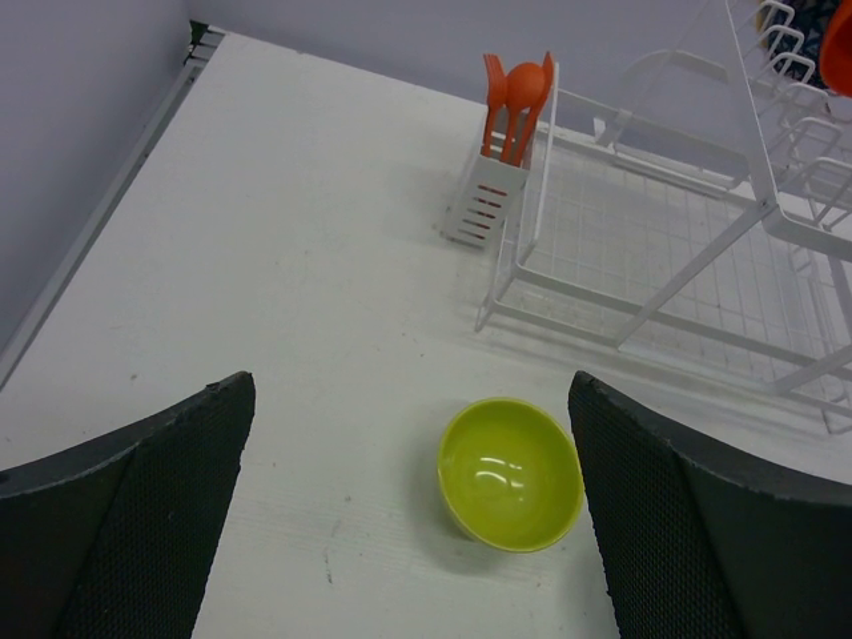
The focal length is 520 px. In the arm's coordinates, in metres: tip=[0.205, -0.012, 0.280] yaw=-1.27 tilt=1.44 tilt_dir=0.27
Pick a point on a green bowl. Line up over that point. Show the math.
Green bowl: pixel (510, 473)
Where the gripper would land: (338, 567)
Gap right in the image ~ 0.126 m
Gap up in the image ~ 0.069 m
Image right, in the arm's axes = (cos(yaw), sin(yaw)) = (cos(-1.27), sin(-1.27)) = (0.296, -0.955)
Image up, in the arm's axes = (-sin(yaw), cos(yaw)) = (0.955, 0.296)
Move = gap right * image right + gap up * image up = 0.126 * (0.296, -0.955) + 0.069 * (0.955, 0.296) = (0.103, -0.100) m
Target = tip + move = (0.205, -0.012) + (0.103, -0.100) = (0.308, -0.112) m
Distance to move = sqrt(0.103**2 + (-0.100)**2) = 0.144 m
Lined up before the move (within 0.02 m)? 0.144 >= 0.02, so no
